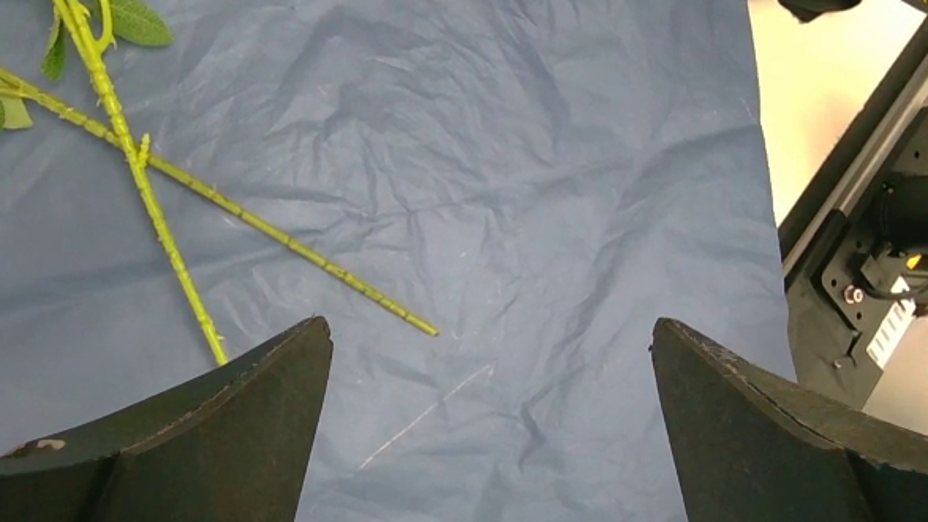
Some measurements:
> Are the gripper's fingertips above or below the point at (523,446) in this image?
above
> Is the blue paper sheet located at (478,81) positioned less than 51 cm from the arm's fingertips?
yes
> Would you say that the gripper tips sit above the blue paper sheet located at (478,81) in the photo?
no
